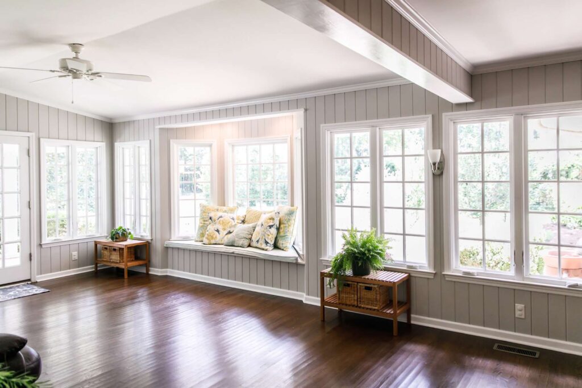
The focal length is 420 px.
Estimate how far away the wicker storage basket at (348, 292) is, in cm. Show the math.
Endpoints: (347, 281), (347, 305)
Actual size ~ 23.9 cm
Apparent size = 305 - 281 = 24 px
Distance from the camera = focal length * actual size / apparent size = 420 * 23.9 / 24 = 418.2 cm
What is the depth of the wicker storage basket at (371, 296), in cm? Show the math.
Endpoints: (357, 297), (389, 297)
Actual size ~ 30.8 cm
Apparent size = 389 - 357 = 32 px
Distance from the camera = focal length * actual size / apparent size = 420 * 30.8 / 32 = 404.2 cm
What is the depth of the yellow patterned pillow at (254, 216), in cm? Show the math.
Endpoints: (245, 212), (265, 212)
Actual size ~ 28.9 cm
Apparent size = 265 - 245 = 20 px
Distance from the camera = focal length * actual size / apparent size = 420 * 28.9 / 20 = 606.9 cm
